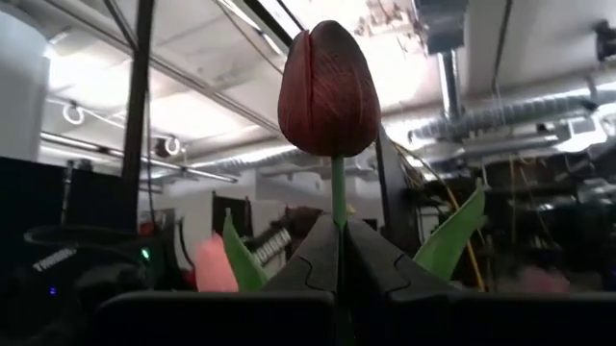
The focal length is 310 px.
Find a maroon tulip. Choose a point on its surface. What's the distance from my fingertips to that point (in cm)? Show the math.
Where the fingertips would meet: pixel (340, 227), depth ≈ 10.9 cm
Maroon tulip: pixel (328, 78), depth ≈ 10.1 cm
Ahead = object depth − fingertip depth = 10.1 − 10.9 = -0.8 cm
Right of the fingertips ≈ -0.5 cm
Down from the fingertips ≈ -5.0 cm
Distance = √(ahead² + right² + down²) = √((-0.8)² + (-0.5)² + (-5.0)²) = 5.1 cm
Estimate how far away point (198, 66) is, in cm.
314.5
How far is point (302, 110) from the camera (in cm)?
10.2
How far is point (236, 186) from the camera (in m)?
5.106
